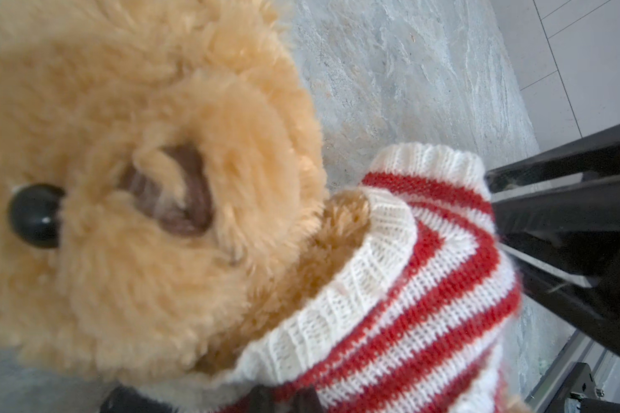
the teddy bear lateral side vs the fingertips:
left
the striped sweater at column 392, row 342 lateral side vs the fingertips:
right
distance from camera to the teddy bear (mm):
64
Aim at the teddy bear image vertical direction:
up
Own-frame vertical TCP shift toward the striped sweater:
up
